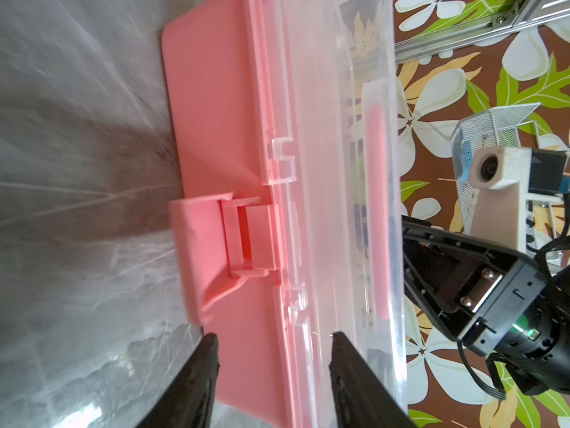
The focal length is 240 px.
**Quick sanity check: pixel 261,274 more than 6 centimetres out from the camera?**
yep

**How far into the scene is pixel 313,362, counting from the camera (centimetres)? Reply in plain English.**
The camera sees pixel 313,362 at a depth of 13 centimetres.

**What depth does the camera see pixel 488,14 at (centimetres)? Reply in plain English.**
Pixel 488,14 lies at roughly 51 centimetres from the camera.

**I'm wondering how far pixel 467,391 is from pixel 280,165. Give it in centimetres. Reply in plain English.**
In the real scene, pixel 280,165 and pixel 467,391 are separated by 70 centimetres, point to point.

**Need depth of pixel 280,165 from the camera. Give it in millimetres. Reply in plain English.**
From the viewpoint of this photo, pixel 280,165 is 121 millimetres away.

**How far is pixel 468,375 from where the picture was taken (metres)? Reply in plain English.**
From the lens, pixel 468,375 is about 0.55 metres away.

